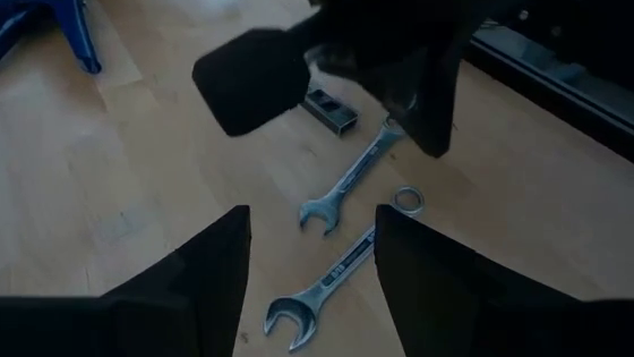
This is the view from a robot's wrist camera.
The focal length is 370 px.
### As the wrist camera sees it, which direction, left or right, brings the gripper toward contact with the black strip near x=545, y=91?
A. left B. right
B. right

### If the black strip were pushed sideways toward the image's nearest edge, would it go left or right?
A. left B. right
B. right

